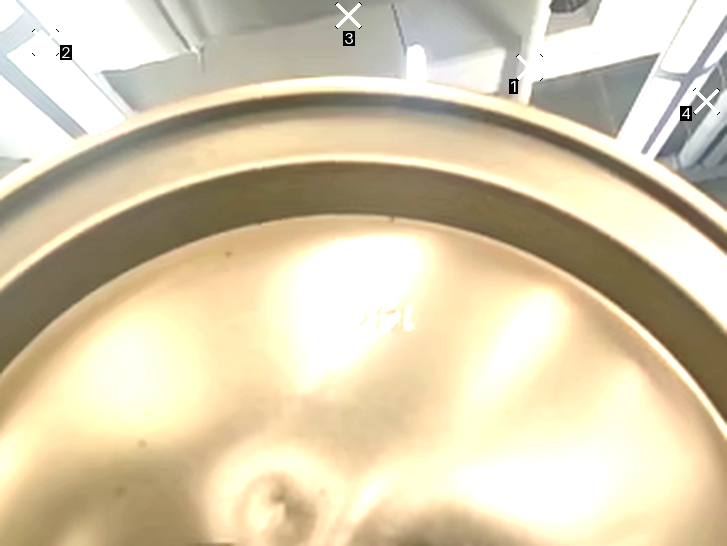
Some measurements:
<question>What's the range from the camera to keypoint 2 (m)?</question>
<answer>2.38 metres</answer>
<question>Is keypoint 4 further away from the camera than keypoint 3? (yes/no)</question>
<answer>Yes</answer>
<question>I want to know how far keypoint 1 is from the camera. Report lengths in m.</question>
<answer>3.95 metres</answer>
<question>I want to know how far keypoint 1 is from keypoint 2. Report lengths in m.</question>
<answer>2.15 metres</answer>
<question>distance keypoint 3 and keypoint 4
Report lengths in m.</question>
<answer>2.43 metres</answer>
